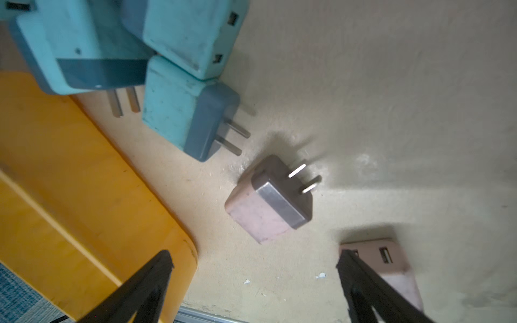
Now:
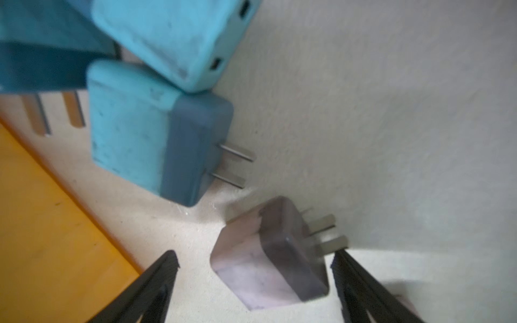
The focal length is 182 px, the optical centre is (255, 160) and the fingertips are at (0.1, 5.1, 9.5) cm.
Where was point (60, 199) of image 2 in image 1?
[126, 168]
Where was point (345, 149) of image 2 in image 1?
[322, 111]
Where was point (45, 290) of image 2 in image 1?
[124, 223]
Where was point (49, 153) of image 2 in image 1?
[117, 136]
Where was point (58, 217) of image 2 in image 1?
[125, 179]
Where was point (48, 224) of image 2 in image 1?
[121, 183]
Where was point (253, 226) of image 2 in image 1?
[250, 177]
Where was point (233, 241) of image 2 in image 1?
[238, 189]
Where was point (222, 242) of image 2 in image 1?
[233, 193]
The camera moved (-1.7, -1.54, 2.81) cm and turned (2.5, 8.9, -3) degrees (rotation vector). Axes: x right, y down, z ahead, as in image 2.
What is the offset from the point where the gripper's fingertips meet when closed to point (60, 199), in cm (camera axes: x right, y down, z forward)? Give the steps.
Match in image 1: (126, 168)
Lens distortion: small
With the camera's turn undone = (126, 168) rotated by (-2.5, -8.9, 3) degrees = (77, 169)
Disparity in y = 169 - 199 = -30 px
Pixels from centre = 169 - 160 = 9 px
Depth = (focal length · move down - pixels from centre · move ahead) / disparity = (182 · (-1.54) - 9 · 2.81) / (-30) = (-280.28 - 25.29) / (-30) = -305.57 / (-30) = 10.2 cm
Right of the camera ≈ -11.0 cm
Down from the camera ≈ 2.0 cm
Offset = (right, down, depth) - fingertips = (-11.0, 2.0, 10.2) - (0.1, 5.1, 9.5) = (-11.1, -3.1, 0.7) cm
Between the fingers? no
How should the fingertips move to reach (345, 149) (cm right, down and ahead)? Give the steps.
Match in image 1: (322, 111)
Lens distortion: small
With the camera's turn undone = (322, 111) rotated by (-2.5, -8.9, 3) degrees = (293, 124)
Disparity in x = 293 - 345 = -52 px
Pixels from centre = 293 - 255 = 38 px
Depth = (focal length · move right - pixels from centre · move ahead) / disparity = (182 · (-1.7) - 38 · 2.81) / (-52) = (-309.4 - 106.78) / (-52) = -416.18 / (-52) = 8.0 cm
Right of the camera = (x - centre x) · depth / focal length = (345 - 255) · 8.0 / 182 = 4.0 cm
Down from the camera = (y - centre y) · depth / focal length = (149 - 160) · 8.0 / 182 = -0.5 cm
Offset = (right, down, depth) - fingertips = (4.0, -0.5, 8.0) - (0.1, 5.1, 9.5) = (3.9, -5.6, -1.5) cm
Between the fingers? no
